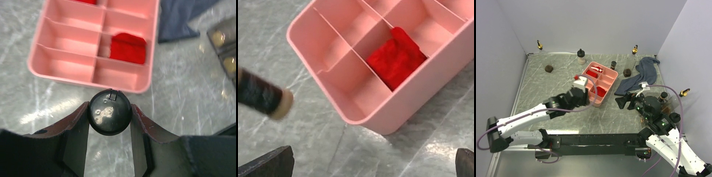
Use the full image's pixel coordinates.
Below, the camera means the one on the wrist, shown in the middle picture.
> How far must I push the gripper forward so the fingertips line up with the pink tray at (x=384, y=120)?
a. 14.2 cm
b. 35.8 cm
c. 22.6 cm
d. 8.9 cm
a. 14.2 cm
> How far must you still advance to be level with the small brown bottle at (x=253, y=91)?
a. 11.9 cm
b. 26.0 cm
a. 11.9 cm
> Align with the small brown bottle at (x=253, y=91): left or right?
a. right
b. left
b. left
